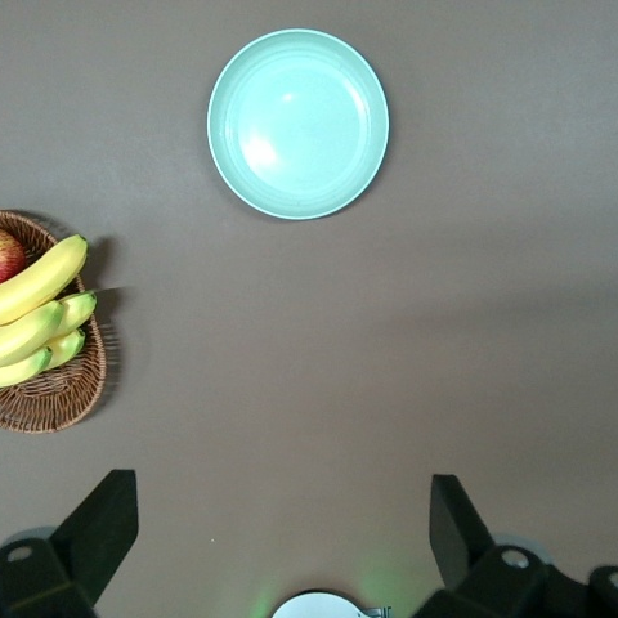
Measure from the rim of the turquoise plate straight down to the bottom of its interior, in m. ~0.019 metres
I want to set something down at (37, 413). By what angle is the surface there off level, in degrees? ~31°
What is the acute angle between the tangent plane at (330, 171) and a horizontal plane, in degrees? ~5°
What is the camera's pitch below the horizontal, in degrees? ~77°
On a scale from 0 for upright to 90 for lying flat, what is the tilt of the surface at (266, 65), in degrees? ~72°
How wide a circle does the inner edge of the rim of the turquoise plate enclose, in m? ~0.188 metres
